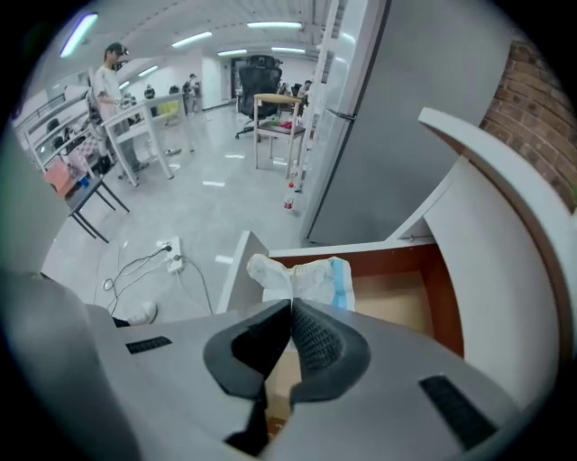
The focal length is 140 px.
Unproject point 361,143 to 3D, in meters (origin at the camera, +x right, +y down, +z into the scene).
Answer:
(0.261, -0.307, 0.416)

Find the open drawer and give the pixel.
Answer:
[447,311]

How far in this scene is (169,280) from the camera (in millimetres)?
667

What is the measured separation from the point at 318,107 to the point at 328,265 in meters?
1.12

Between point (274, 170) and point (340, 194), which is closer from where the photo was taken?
point (340, 194)

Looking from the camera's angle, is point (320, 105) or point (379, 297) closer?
point (379, 297)

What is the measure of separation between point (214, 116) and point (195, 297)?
5.23 m

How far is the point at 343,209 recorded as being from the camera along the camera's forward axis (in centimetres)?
69.6

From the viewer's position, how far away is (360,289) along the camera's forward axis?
25.5 cm

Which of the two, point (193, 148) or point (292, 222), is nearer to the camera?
point (292, 222)

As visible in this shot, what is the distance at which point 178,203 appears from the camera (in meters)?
1.04

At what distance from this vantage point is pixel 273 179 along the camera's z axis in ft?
4.68

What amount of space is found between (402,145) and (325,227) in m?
0.58

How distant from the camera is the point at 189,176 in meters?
1.31

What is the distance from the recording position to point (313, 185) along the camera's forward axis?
65.3 cm

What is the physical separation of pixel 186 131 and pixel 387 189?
8.031ft

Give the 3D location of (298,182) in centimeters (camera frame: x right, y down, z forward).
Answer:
(9.3, -44.1, 127.2)

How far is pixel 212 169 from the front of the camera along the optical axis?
1.43 metres
